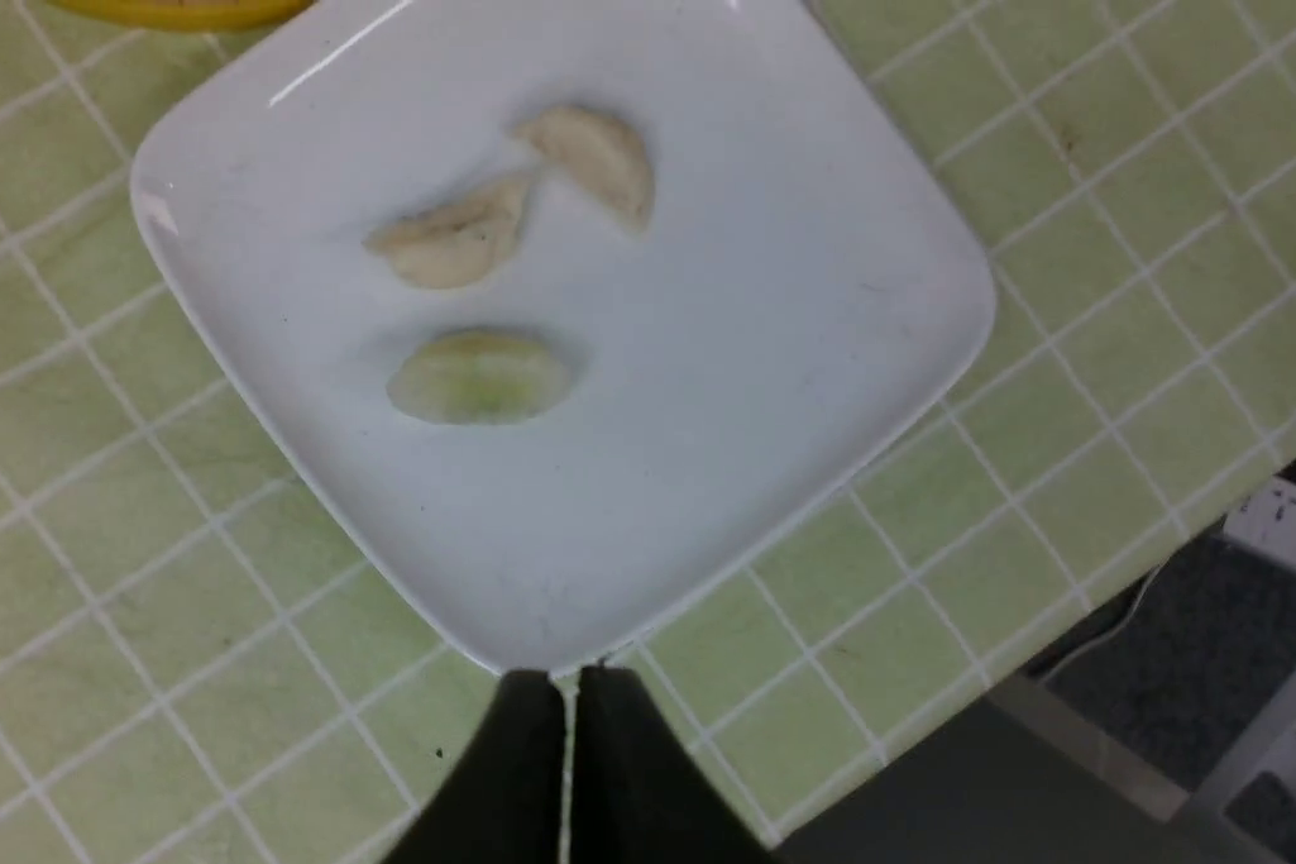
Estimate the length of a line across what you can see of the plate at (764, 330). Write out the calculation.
Actual size ≈ 23.9 cm
Opposite edges: (292, 461), (837, 52)
Size in the image = √((837 - 292)² + (461 - 52)²) = 681 px
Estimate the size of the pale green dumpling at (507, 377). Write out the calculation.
Actual size ≈ 6.2 cm
Opposite edges: (392, 377), (570, 377)
Size in the image = 570 - 392 = 178 px
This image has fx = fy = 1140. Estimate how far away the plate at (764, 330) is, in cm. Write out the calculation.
Depth = focal length · actual size / size in the image = 1140 · 23.9 / 681 = 40.0 cm
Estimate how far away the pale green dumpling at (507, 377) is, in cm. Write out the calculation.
Depth = focal length · actual size / size in the image = 1140 · 6.2 / 178 = 39.7 cm
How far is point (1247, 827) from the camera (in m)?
0.579
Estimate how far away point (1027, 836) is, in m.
0.646
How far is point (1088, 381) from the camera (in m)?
0.430
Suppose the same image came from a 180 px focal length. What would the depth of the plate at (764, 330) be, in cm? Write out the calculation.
Depth = focal length · actual size / size in the image = 180 · 23.9 / 681 = 6.3 cm
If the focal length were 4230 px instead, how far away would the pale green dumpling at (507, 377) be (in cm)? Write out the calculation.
Depth = focal length · actual size / size in the image = 4230 · 6.2 / 178 = 147.3 cm
